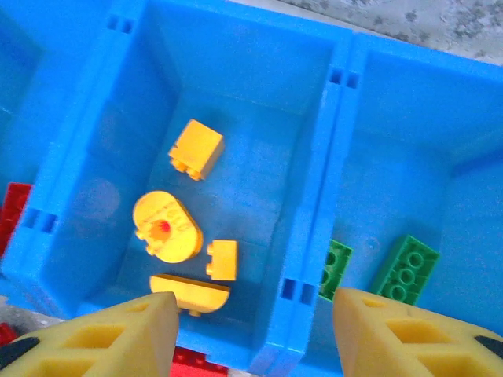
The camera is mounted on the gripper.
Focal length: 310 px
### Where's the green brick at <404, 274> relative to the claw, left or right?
right

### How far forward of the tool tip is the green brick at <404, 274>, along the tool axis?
The green brick at <404, 274>: 13.8 cm.

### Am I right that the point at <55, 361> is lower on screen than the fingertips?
Yes.

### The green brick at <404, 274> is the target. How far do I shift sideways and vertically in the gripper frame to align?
Move 13.1 cm right and 10.8 cm down.

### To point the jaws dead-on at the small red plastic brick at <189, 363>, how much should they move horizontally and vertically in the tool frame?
Shift 5.0 cm left and 15.2 cm down.

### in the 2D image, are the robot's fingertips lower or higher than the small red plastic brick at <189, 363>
In the 2D image, the robot's fingertips appear higher than the small red plastic brick at <189, 363>.

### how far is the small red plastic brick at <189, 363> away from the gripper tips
Close to 18.2 cm.

